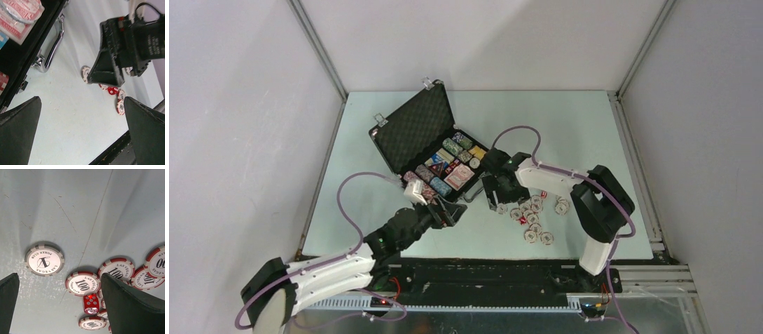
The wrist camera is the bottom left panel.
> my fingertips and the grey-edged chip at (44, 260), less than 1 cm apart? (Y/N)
N
